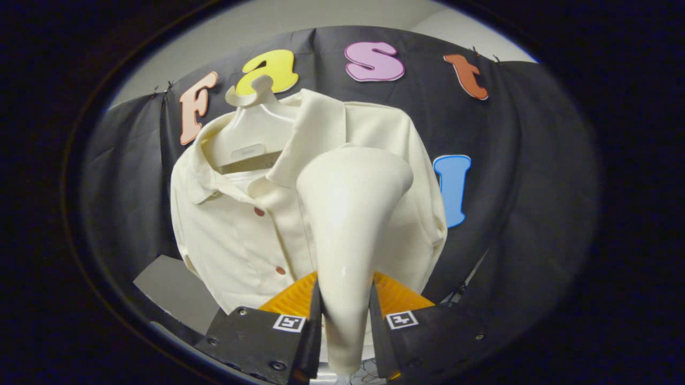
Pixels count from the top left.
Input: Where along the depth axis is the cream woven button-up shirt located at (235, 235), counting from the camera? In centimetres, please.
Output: I'd say 19.4 cm.
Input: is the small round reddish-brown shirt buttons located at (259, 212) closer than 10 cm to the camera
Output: no
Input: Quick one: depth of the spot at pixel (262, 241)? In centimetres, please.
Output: Around 19.2 cm.
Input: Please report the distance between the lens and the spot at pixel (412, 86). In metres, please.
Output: 0.404 m or so.
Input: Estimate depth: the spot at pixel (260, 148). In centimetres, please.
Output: Maybe 17.6 cm.
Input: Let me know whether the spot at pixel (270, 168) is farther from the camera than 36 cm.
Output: no
